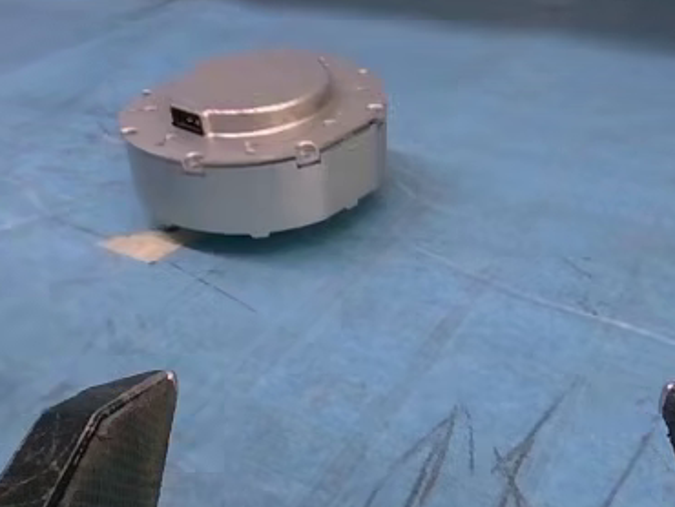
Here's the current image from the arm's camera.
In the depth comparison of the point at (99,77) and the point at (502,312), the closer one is the point at (502,312).
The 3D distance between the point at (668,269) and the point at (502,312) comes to 5.9 cm.
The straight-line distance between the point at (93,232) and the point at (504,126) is 17.9 cm.
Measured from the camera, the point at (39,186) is 29.2 cm away.
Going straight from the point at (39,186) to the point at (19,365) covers 11.2 cm.
